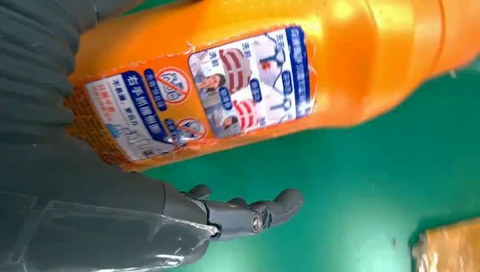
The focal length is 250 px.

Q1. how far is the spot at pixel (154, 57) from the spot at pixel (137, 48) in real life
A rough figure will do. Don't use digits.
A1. One centimetre.

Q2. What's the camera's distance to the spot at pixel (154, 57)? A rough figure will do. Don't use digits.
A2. Ten centimetres.

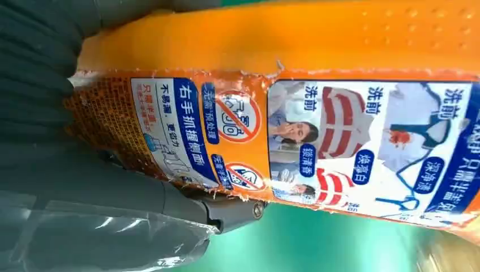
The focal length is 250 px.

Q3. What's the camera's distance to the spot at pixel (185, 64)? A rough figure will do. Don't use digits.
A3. Eight centimetres.

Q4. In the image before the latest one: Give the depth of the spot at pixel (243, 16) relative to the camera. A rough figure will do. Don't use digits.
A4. Eleven centimetres.

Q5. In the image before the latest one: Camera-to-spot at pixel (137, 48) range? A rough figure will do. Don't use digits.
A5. Eleven centimetres.

